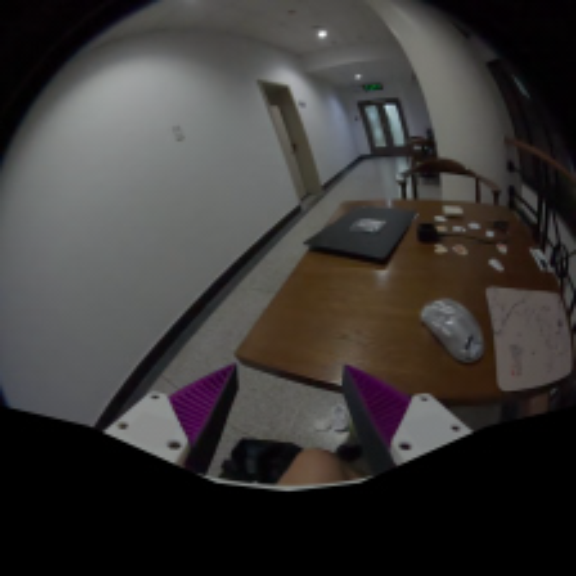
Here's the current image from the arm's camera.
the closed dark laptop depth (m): 0.57
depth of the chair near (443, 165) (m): 1.01
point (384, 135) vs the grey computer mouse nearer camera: grey computer mouse
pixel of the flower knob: No flower knob in this image
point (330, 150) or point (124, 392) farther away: point (330, 150)
